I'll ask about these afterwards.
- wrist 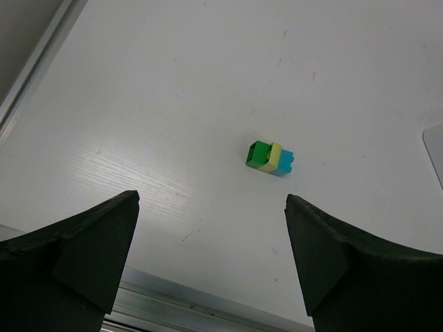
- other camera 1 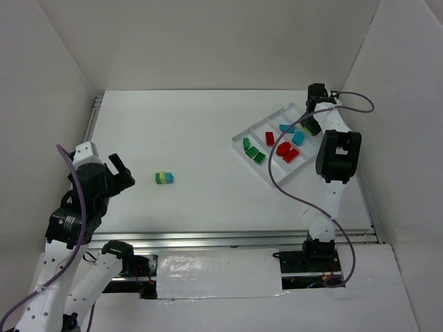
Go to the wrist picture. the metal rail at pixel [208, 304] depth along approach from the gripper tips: 0.3 inches
